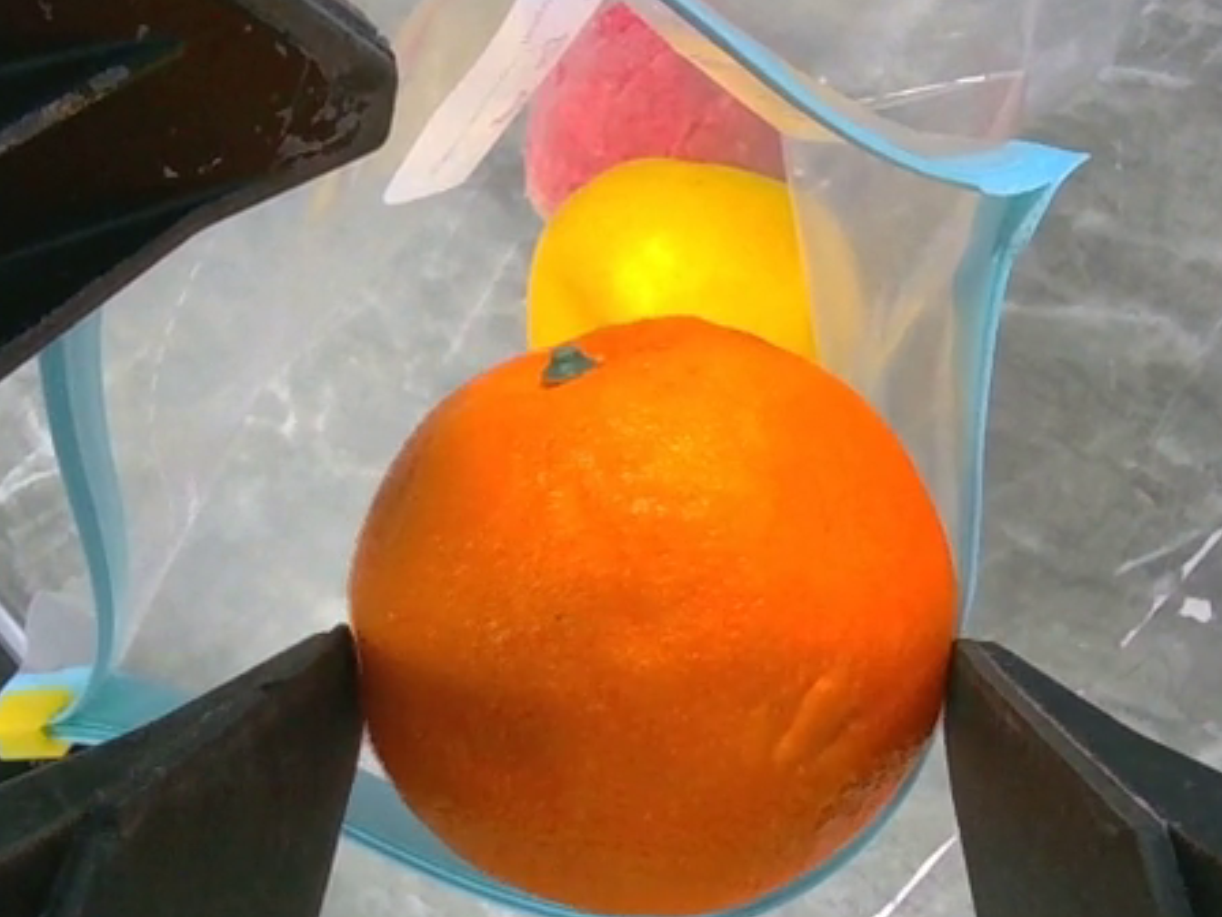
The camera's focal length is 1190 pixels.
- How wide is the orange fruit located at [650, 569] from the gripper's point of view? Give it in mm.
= 72
